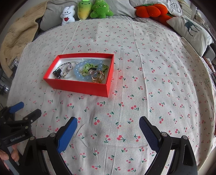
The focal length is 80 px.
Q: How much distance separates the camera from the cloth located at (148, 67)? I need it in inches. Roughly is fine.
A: ~9in
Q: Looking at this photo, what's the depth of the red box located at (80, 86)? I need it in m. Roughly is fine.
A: ~0.17m
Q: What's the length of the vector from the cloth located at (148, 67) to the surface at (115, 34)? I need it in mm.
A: ~215mm
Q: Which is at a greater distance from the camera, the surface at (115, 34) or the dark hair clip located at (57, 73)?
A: the surface at (115, 34)
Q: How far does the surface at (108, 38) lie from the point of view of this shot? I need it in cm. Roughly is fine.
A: ~29cm
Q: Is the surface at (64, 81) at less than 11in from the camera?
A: yes
